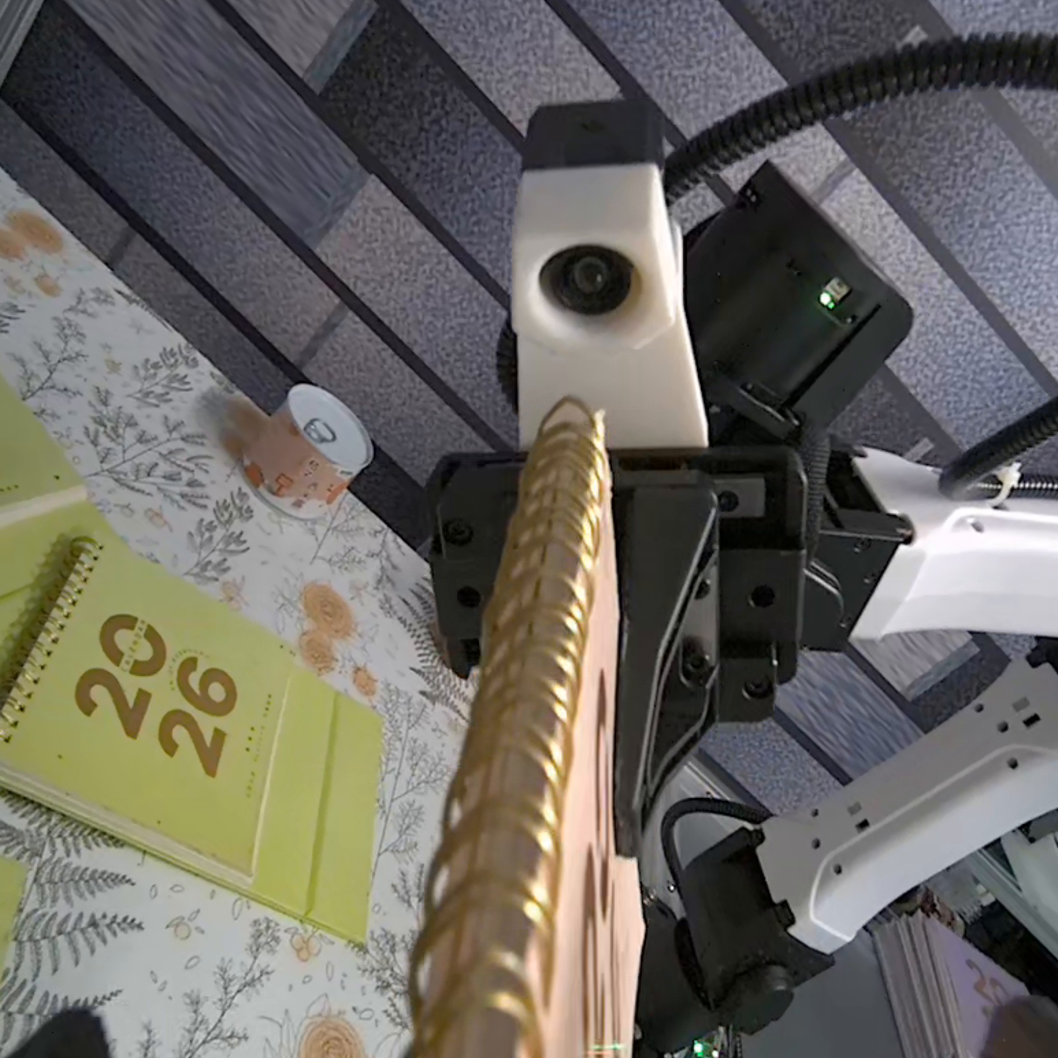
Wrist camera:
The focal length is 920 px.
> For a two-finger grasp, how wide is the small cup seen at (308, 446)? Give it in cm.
I'd estimate 7.2 cm.
